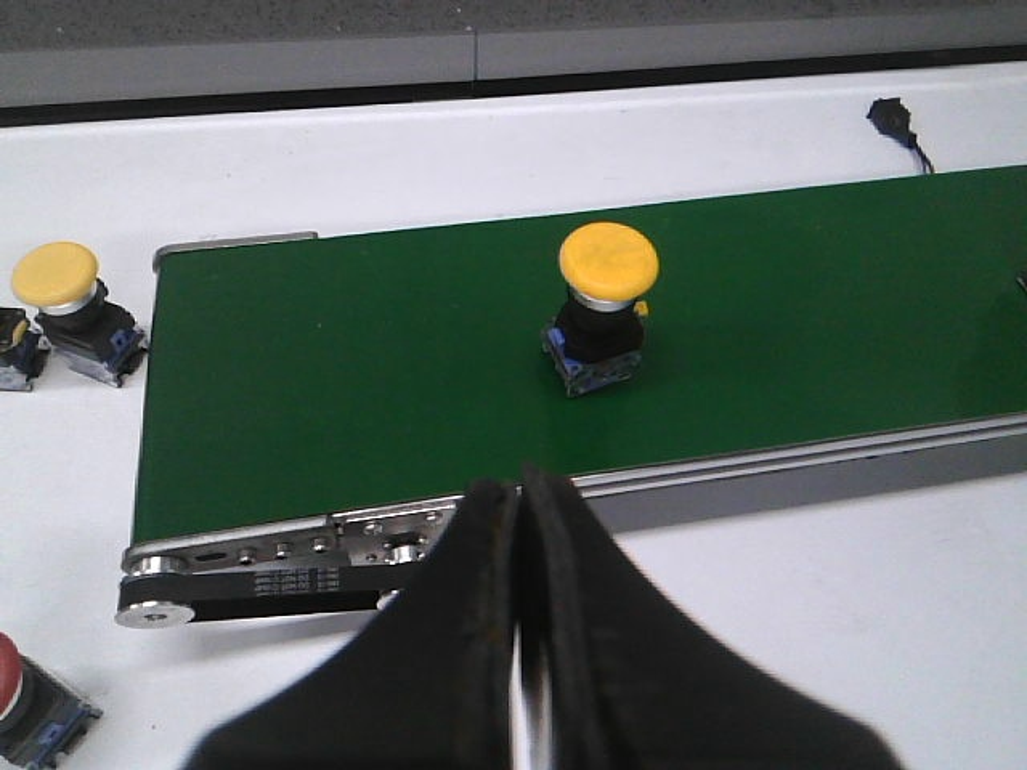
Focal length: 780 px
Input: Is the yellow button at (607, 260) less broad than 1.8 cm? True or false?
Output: False.
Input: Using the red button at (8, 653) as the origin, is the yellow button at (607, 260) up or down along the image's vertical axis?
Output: Up.
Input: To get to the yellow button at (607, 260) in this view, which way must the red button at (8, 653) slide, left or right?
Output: Right.
